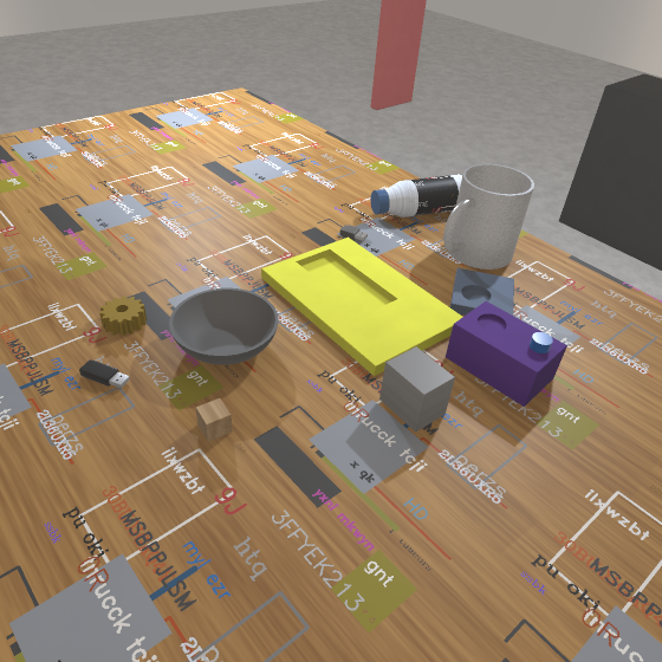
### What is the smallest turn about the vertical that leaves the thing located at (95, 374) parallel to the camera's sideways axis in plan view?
22°

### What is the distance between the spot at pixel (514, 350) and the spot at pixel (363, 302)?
169 mm

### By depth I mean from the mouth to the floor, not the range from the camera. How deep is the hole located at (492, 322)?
4 mm

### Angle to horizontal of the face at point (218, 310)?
50°

